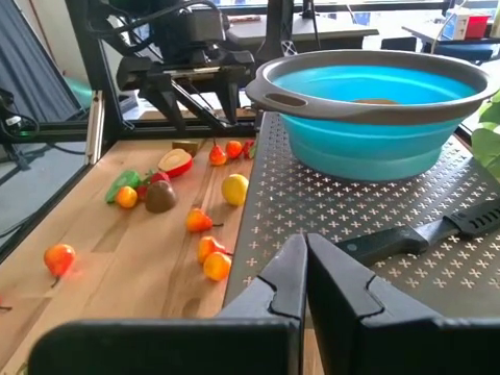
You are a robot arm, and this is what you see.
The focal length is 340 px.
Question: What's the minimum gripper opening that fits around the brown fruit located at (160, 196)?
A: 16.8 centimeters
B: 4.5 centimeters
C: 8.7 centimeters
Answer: B

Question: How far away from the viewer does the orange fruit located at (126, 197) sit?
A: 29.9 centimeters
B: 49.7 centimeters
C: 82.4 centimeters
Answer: B

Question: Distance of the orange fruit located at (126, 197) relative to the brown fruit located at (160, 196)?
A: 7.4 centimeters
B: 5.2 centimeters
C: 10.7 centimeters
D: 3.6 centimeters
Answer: B

